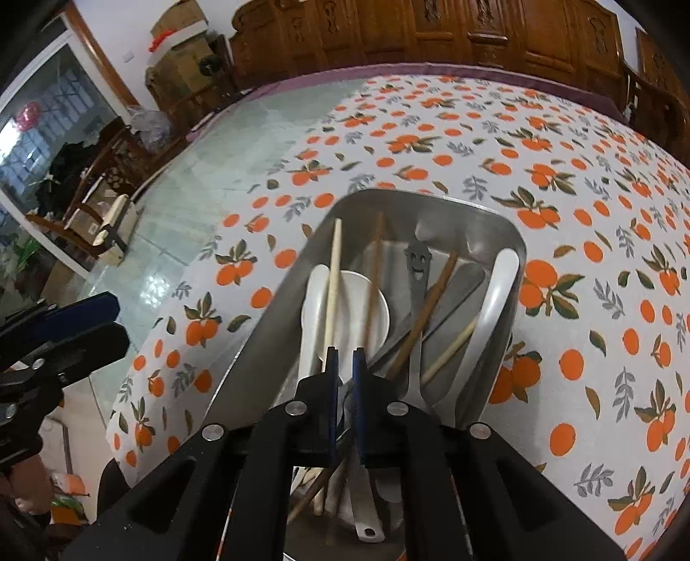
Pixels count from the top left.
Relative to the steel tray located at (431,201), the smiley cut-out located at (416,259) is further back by 3.5 centimetres.
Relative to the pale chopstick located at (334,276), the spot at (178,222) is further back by 20.4 centimetres.
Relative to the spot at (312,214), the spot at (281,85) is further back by 82.3 centimetres.
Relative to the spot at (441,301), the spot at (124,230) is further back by 24.7 centimetres.
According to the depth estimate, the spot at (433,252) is 18.8 centimetres from the camera.
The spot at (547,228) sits 16.9 centimetres from the camera.
